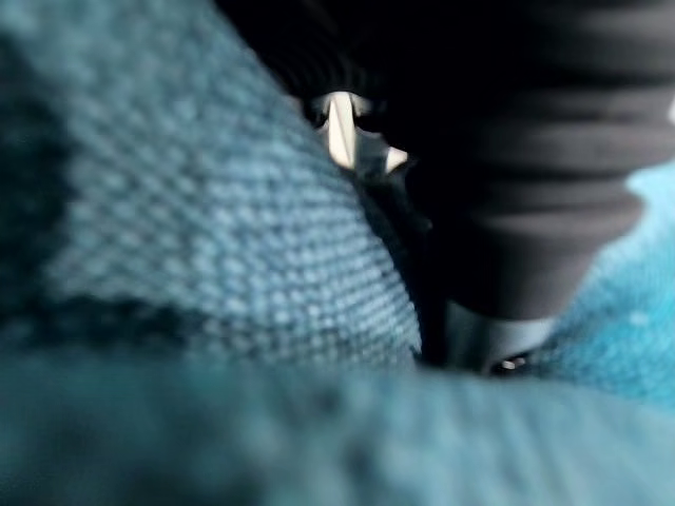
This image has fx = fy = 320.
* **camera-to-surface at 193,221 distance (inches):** 2.0
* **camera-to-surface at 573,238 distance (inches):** 2.6
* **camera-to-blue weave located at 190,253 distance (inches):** 1.9
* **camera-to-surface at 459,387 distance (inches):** 1.5
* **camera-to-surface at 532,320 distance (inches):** 3.1
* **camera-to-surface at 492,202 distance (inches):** 2.6
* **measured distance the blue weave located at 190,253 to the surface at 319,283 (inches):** 0.8
